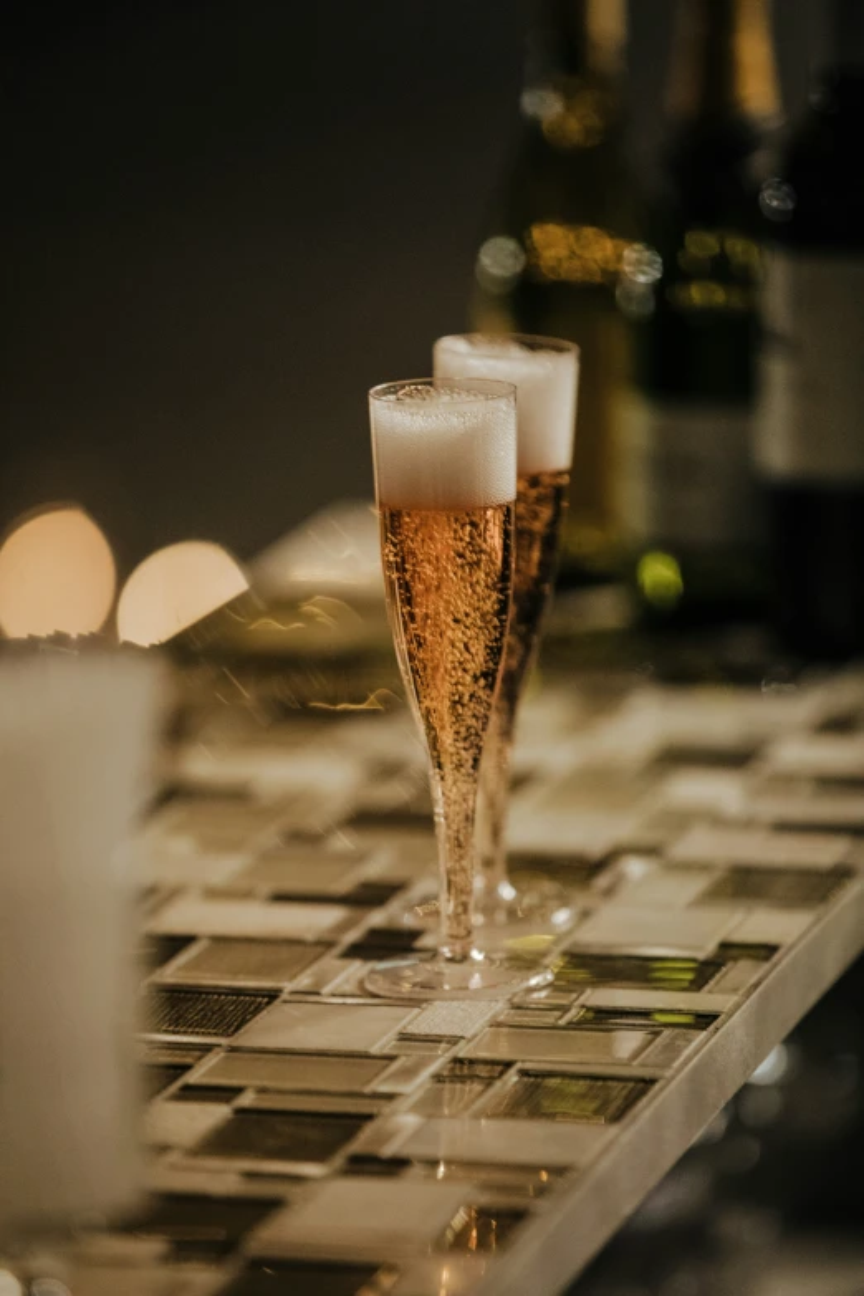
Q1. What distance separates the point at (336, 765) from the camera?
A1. 130 cm

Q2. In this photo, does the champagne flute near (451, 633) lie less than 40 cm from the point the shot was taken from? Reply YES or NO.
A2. NO

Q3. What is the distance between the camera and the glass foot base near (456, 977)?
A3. 103 cm

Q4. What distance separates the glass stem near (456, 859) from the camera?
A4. 103 cm

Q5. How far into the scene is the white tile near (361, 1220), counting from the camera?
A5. 85 cm

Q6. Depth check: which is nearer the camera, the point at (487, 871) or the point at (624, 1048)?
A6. The point at (624, 1048)

